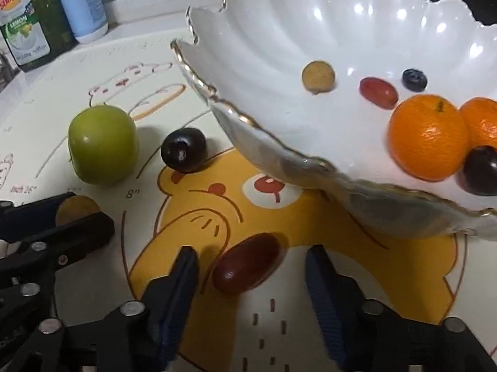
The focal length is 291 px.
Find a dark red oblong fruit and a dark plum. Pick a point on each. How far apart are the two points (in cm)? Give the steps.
Dark red oblong fruit: at (245, 263), depth: about 11.5 cm
Dark plum: at (485, 168), depth: about 11.0 cm
Offset in the image plane: about 12.6 cm
Depth offset = 11.5 - 11.0 = 0.5 cm
Total distance = sqrt(offset in the image plane^2 + depth offset^2) = sqrt(12.6^2 + 0.5^2) = 12.6 cm
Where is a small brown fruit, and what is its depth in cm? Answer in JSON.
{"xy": [318, 77], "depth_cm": 18.6}
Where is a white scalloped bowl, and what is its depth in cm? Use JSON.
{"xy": [293, 9], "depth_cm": 23.6}
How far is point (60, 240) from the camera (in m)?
0.11
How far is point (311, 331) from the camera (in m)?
0.11
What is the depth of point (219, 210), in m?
0.15
